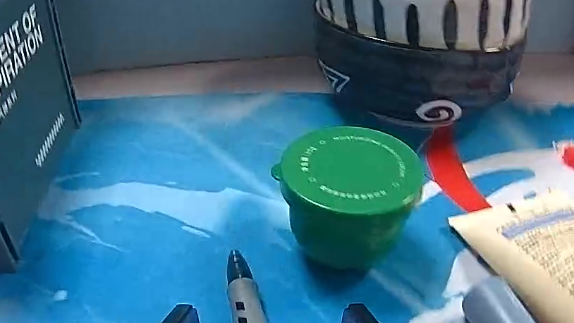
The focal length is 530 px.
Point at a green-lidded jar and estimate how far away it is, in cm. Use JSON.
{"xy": [350, 183], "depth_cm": 16.6}
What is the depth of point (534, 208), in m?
0.197
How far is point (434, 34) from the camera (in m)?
0.209
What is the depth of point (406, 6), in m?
0.204
